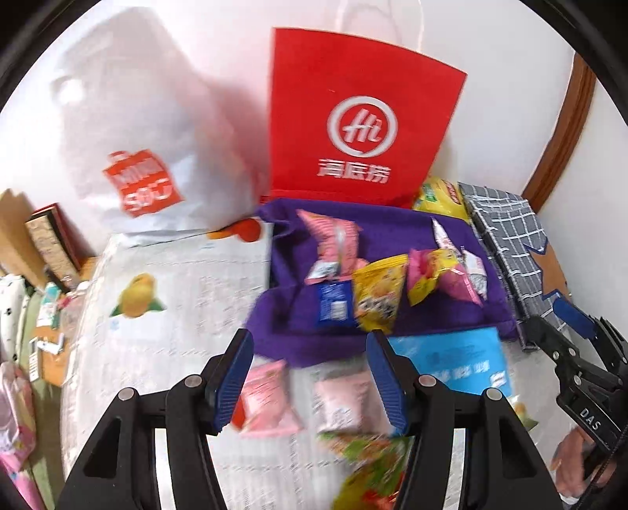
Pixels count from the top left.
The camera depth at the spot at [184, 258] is 295 millimetres.
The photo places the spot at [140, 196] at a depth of 234 millimetres.
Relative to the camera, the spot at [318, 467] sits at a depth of 171 millimetres.
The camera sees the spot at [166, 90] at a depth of 145 millimetres.
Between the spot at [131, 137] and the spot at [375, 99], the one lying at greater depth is the spot at [375, 99].
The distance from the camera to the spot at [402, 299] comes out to 286 millimetres.
